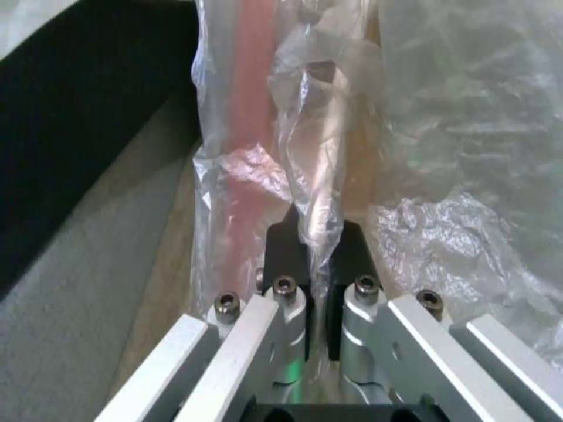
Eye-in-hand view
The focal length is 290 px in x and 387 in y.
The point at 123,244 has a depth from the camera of 40 cm.
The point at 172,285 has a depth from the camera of 46 cm.
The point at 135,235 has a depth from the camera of 42 cm.
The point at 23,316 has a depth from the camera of 26 cm.
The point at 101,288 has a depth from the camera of 36 cm.
